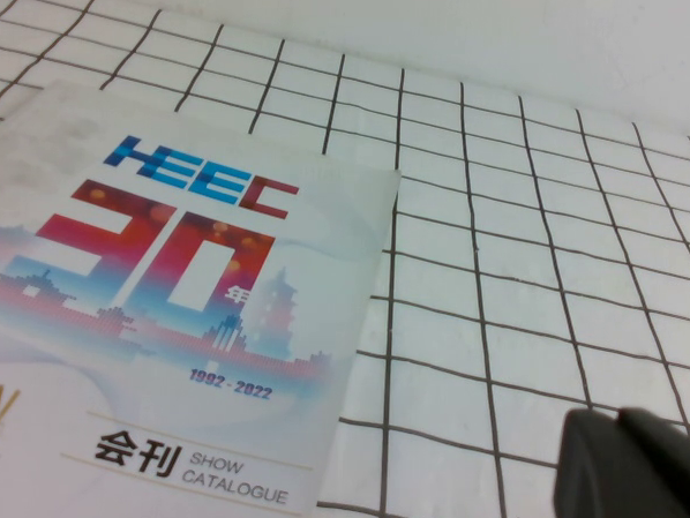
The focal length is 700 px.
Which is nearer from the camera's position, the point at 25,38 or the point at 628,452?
the point at 628,452

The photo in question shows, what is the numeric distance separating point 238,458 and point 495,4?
1.338ft

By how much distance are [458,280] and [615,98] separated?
0.927 ft

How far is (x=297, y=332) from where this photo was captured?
0.302 meters

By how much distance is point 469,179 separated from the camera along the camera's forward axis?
1.511 feet

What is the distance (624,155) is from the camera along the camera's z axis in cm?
53.4

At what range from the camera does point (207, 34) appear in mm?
533

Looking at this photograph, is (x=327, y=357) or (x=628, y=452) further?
(x=327, y=357)

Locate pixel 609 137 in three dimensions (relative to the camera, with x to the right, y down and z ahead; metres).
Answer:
(0.204, -0.093, 0.549)

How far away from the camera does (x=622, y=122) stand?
57.4 centimetres

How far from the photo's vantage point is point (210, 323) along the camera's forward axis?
29.3 cm

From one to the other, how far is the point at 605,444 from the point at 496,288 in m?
0.283

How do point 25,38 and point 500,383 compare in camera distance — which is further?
point 25,38

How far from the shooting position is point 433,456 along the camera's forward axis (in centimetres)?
28.5

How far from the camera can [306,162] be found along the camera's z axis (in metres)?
0.423

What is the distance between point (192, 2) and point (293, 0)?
0.079 m

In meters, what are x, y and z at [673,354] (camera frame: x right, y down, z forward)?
(0.171, 0.050, 0.370)

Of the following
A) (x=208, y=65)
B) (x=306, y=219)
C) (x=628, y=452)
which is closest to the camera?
(x=628, y=452)

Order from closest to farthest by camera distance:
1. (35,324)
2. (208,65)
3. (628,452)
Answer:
(628,452) < (35,324) < (208,65)

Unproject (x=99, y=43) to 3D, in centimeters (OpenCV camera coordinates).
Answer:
(-16.9, -14.9, 48.7)

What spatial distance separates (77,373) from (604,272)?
29.5 centimetres

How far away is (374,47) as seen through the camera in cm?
55.6

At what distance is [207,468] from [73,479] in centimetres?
4.3
